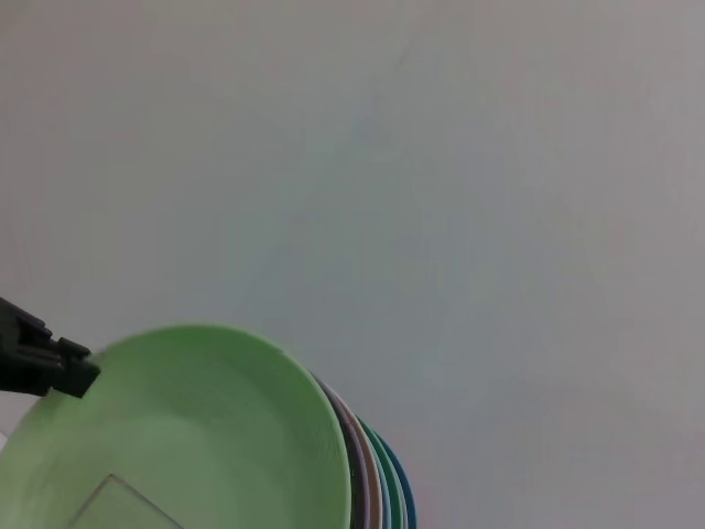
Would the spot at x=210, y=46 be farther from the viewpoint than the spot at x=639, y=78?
Yes.
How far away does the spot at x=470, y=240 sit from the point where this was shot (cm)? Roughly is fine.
Approximately 64 centimetres.
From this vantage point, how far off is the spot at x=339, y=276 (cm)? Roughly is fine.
Estimated at 66 centimetres.
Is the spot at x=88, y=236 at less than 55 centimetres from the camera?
No.
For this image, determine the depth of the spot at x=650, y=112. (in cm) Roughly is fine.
Maybe 64 centimetres.
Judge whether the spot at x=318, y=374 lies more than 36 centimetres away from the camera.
Yes.
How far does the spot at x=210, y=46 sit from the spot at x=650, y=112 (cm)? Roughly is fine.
Roughly 48 centimetres in a straight line.
